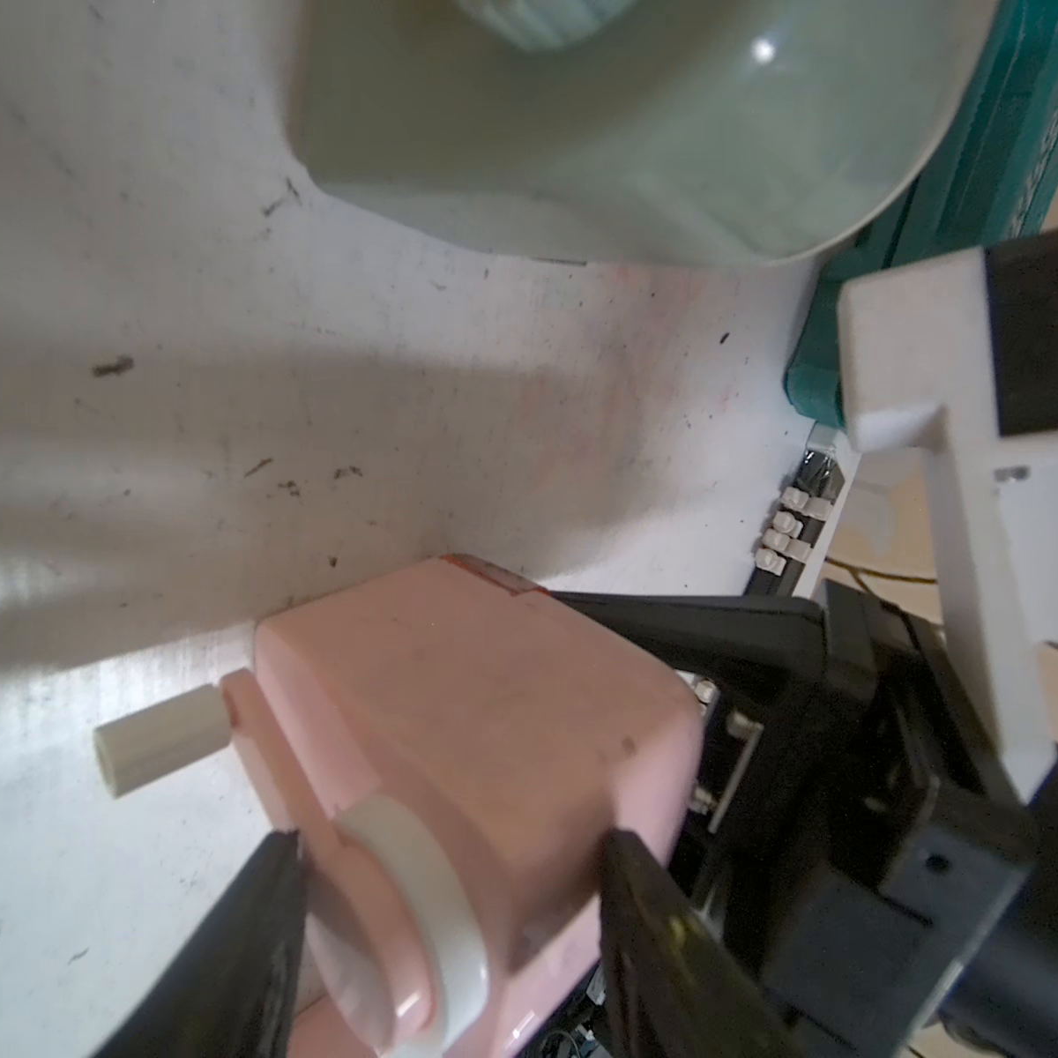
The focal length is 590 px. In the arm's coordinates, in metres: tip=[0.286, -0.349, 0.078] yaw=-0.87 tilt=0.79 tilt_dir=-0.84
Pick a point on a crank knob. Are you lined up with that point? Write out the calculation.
Crank knob: at (157, 752)
Going straight down, the gripper lands at: (452, 862)
Error right in the image ~ -0.026 m
Error up in the image ~ 0.005 m
Image right, in the arm's axes = (cos(yaw), sin(yaw)) = (cos(-0.87), sin(-0.87)) = (0.645, -0.764)
Image up, in the arm's axes = (-sin(yaw), cos(yaw)) = (0.764, 0.645)
Move = error right * image right + error up * image up = -0.026 * (0.645, -0.764) + 0.005 * (0.764, 0.645) = (-0.013, 0.023) m
Target = tip + move = (0.286, -0.349) + (-0.013, 0.023) = (0.273, -0.326) m
Distance to move = sqrt((-0.013)**2 + 0.023**2) = 0.026 m
Lined up (within 0.02 m)? 0.026 >= 0.02, so no
